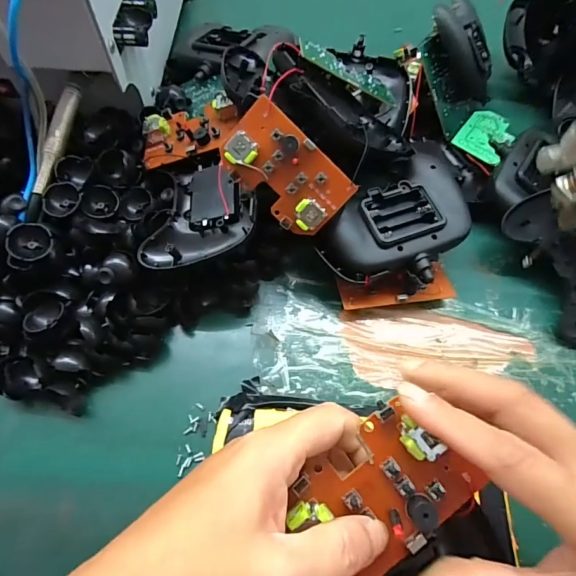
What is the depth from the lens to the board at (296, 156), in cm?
28.3
